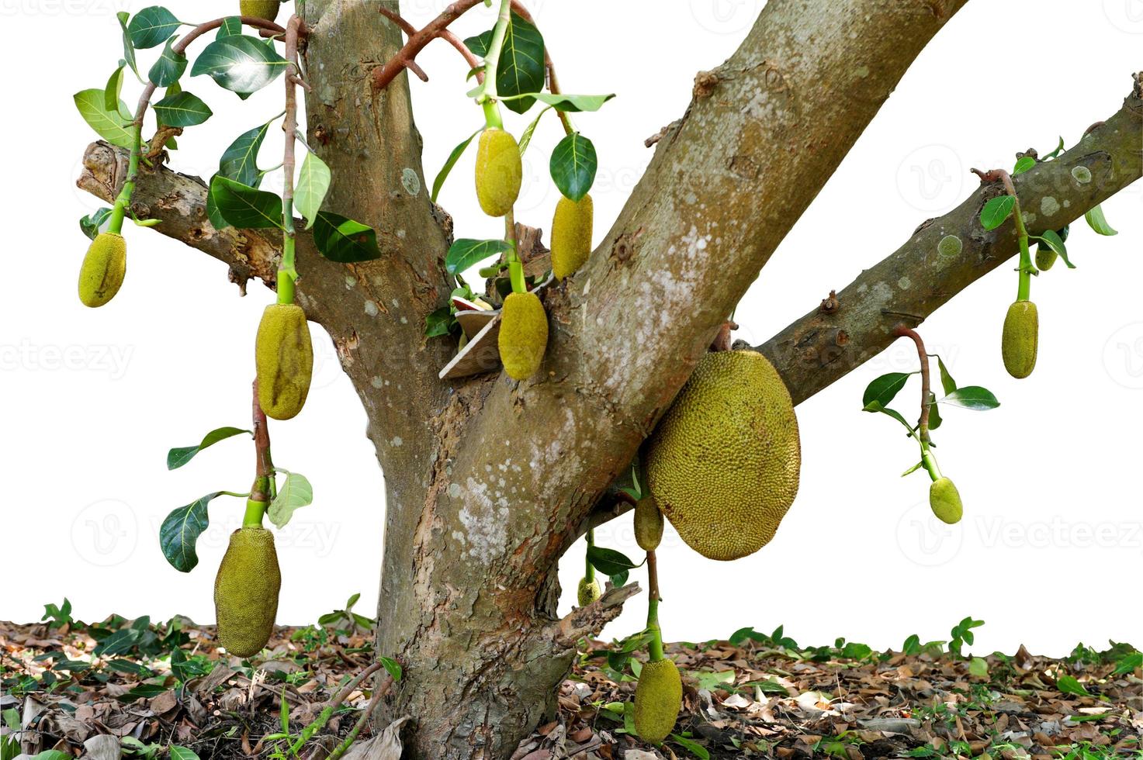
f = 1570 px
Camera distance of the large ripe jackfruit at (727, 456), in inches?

about 103.5 in

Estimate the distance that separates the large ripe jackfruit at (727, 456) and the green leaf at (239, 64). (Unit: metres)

about 1.030 m

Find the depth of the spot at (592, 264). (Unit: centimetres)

about 257.8 cm

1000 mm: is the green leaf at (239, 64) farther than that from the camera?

yes

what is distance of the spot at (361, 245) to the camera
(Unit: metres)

about 2.575 m

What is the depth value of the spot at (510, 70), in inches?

about 98.6 in

